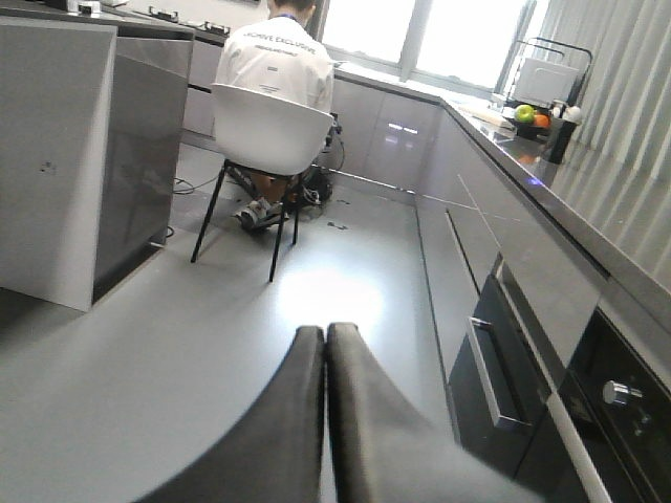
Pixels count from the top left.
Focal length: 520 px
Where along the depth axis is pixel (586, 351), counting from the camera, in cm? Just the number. 84.7
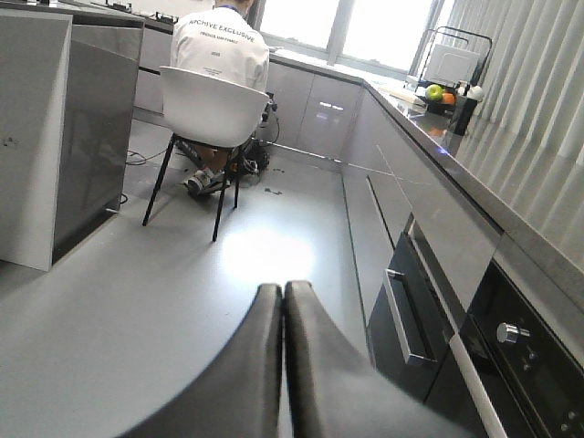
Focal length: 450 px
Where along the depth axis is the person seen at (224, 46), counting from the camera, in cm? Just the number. 198.9
